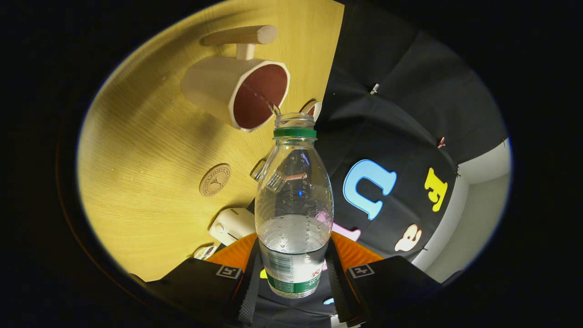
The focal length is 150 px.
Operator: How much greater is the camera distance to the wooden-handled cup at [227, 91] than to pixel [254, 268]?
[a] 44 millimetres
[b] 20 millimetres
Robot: b
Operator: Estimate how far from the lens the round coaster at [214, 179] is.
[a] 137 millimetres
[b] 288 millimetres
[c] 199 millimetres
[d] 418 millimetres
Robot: b
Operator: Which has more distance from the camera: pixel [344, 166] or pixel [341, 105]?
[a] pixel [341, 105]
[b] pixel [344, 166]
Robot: a
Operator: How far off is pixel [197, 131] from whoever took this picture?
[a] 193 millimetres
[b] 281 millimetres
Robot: a
